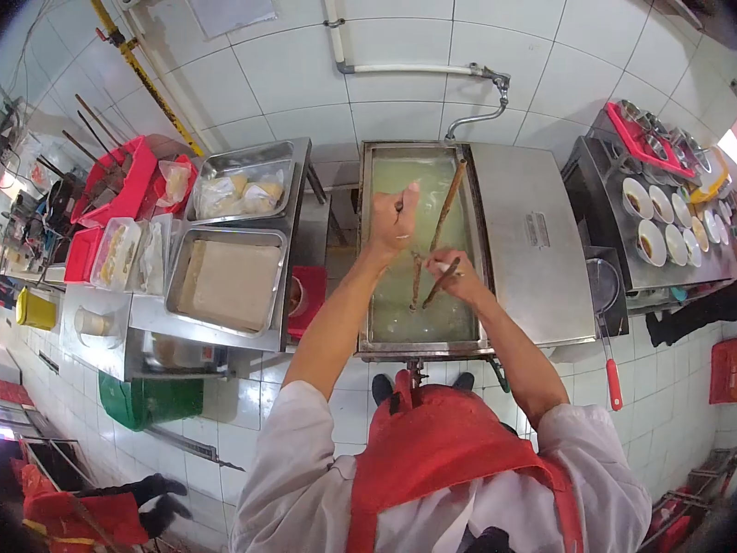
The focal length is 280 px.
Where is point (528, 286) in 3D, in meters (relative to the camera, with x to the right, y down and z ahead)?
(0.398, 0.027, 0.624)

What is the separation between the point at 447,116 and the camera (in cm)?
79.0

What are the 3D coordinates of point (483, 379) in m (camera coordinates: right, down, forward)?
(0.591, 0.535, 1.308)

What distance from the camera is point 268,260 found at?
2.325 feet

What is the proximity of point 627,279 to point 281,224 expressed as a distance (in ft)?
3.424

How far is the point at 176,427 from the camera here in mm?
1301

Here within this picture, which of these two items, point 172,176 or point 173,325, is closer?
point 173,325

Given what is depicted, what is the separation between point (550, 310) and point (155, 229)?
1.122m

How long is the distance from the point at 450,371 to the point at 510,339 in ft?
3.401

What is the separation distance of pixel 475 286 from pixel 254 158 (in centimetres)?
73.8

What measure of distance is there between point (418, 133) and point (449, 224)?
13.81 inches

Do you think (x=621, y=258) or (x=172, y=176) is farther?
(x=172, y=176)

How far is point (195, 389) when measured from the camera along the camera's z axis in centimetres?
127.6

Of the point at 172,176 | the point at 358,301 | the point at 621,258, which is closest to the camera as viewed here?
the point at 358,301

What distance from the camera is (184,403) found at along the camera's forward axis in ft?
3.984

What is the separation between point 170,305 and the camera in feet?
2.223

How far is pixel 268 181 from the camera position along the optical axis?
735mm

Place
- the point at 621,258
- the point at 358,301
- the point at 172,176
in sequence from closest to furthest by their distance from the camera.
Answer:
the point at 358,301, the point at 621,258, the point at 172,176

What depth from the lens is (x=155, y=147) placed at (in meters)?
0.828

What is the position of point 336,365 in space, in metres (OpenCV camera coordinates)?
(-0.045, 0.126, 0.386)

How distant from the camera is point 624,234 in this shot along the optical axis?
0.603 metres

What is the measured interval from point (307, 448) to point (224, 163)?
3.042 ft
